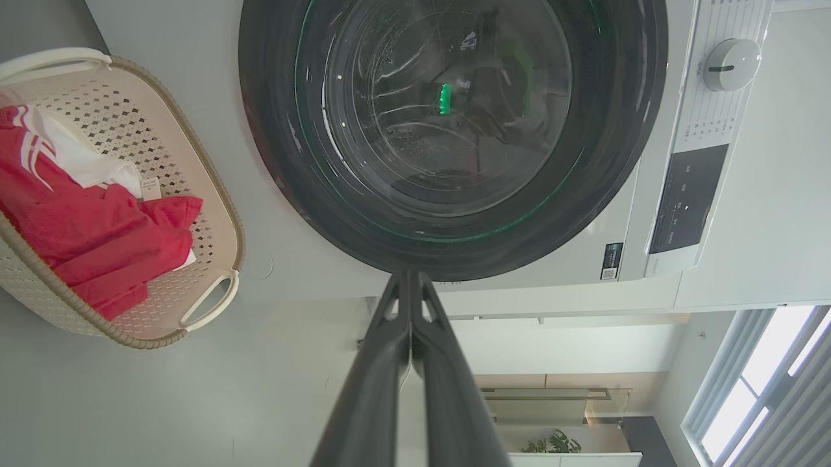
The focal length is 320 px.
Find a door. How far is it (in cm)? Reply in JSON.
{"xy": [455, 130], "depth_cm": 42.9}
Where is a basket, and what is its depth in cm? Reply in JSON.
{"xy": [215, 194], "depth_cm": 41.7}
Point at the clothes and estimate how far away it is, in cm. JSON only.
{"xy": [91, 233], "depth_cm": 26.4}
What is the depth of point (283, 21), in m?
0.327
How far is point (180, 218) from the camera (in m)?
0.394
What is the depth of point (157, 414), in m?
0.434
